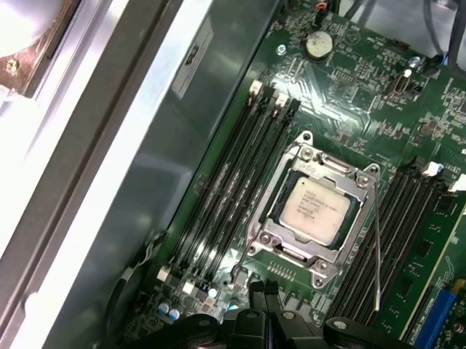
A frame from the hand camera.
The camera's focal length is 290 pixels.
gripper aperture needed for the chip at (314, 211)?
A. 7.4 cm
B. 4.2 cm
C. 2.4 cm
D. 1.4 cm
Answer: B.
